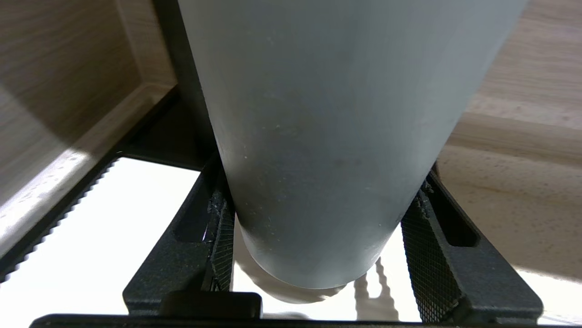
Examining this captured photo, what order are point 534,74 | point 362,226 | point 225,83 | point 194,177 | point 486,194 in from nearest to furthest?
point 225,83, point 362,226, point 194,177, point 534,74, point 486,194

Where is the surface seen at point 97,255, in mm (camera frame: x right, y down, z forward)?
(-93, 42, 141)

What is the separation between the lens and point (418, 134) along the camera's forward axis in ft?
0.202

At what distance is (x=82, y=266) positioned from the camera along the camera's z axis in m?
0.136

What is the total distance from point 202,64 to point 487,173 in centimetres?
28.0

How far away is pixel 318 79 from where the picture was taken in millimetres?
51

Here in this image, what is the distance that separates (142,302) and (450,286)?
0.075 metres

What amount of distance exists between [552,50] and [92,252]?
12.00 inches

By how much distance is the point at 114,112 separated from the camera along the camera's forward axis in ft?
0.863

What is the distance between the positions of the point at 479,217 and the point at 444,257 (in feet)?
0.684

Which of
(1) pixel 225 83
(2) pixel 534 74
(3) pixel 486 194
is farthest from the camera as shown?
(3) pixel 486 194

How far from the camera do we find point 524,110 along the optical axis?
0.751 ft

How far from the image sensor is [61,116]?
0.707ft

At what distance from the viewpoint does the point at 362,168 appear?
6.6 centimetres

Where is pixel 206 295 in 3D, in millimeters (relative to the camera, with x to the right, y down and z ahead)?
(-19, 28, 65)

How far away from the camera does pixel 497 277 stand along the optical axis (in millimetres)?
72

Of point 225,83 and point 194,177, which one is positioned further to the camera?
point 194,177

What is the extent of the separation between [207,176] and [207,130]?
3.78 inches

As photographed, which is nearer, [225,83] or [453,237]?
[225,83]

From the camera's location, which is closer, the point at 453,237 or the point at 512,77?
the point at 453,237

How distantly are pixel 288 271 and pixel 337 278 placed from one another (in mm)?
18

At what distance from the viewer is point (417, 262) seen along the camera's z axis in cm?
9.6

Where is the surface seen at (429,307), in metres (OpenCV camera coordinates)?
(0.041, 0.041, 0.087)
